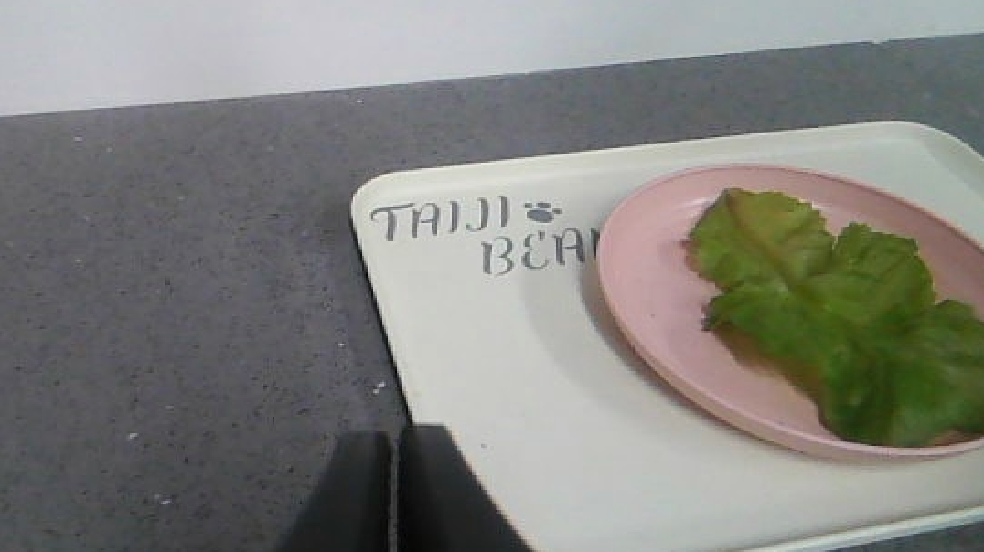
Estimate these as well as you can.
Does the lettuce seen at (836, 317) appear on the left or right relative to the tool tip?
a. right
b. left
a.
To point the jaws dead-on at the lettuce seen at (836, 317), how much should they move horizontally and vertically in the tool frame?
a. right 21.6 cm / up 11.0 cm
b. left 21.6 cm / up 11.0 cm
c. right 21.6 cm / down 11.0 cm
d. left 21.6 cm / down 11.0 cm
c.
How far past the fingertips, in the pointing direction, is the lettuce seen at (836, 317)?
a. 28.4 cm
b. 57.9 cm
a.
